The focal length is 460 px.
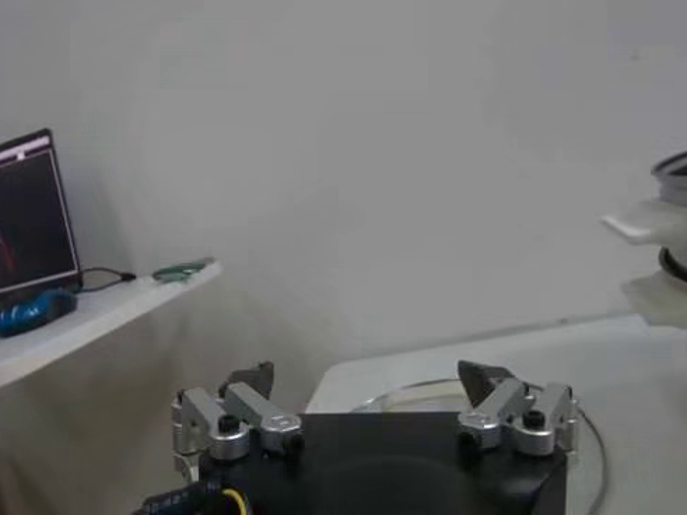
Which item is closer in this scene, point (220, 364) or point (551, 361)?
point (551, 361)

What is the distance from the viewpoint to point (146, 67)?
71.5 centimetres

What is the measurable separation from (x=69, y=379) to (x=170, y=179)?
0.467 m

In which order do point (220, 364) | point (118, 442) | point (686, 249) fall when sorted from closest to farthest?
point (686, 249) < point (220, 364) < point (118, 442)

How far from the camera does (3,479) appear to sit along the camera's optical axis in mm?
988

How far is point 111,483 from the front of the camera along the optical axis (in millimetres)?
915

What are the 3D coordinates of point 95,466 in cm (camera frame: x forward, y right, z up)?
(91.6, -50.1, -42.2)

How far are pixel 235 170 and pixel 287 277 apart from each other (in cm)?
18.6

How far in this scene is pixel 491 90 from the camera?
60.3cm

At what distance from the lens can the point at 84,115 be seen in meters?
0.760

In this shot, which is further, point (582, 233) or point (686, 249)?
point (582, 233)

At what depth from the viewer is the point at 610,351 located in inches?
21.12

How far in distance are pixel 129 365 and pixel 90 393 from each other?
119mm

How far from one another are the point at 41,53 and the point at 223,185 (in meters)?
0.382

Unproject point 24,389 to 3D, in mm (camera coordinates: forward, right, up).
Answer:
(922, -649, -268)

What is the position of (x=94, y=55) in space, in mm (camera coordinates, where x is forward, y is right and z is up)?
(732, -399, 323)

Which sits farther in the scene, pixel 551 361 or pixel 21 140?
pixel 21 140

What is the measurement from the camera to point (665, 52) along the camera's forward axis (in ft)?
1.799

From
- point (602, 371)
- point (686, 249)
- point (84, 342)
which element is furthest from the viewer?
point (602, 371)

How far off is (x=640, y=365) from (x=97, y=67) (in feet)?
2.840

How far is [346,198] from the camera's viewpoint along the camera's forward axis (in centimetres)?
68.2

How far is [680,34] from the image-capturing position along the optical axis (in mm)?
541

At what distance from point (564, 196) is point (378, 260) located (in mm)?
269
